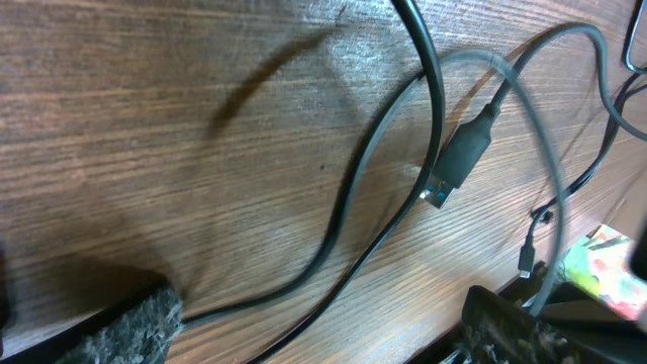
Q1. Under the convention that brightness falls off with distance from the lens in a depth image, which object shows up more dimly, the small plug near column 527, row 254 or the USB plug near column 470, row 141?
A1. the small plug

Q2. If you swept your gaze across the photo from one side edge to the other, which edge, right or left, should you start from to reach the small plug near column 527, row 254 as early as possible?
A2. right

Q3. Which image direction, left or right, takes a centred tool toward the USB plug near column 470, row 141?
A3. right

